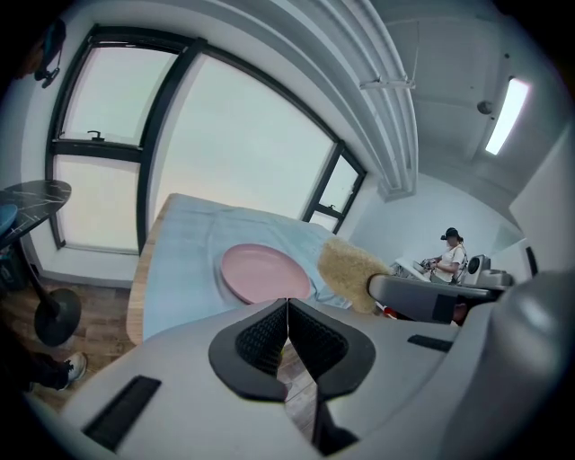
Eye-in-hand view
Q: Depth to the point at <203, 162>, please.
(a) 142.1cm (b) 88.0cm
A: b
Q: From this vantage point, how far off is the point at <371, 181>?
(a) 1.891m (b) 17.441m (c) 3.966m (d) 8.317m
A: a
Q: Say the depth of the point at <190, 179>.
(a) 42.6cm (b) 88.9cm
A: b
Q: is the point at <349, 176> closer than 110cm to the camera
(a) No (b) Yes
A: a
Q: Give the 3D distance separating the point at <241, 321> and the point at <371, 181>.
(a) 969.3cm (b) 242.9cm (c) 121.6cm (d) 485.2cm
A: b
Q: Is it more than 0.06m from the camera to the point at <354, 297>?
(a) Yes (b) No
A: a
